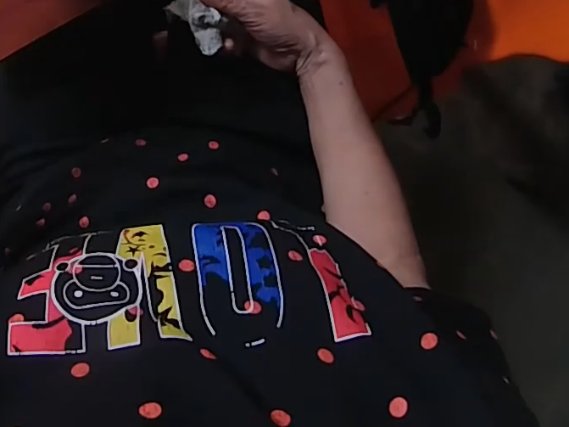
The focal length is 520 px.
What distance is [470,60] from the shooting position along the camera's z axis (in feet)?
2.451

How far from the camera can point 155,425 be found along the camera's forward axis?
212 mm

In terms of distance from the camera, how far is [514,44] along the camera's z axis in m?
0.679

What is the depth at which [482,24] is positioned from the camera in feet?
2.306

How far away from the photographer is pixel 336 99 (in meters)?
0.458

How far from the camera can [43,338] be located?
0.248 m

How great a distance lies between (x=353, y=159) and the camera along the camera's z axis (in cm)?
46.0
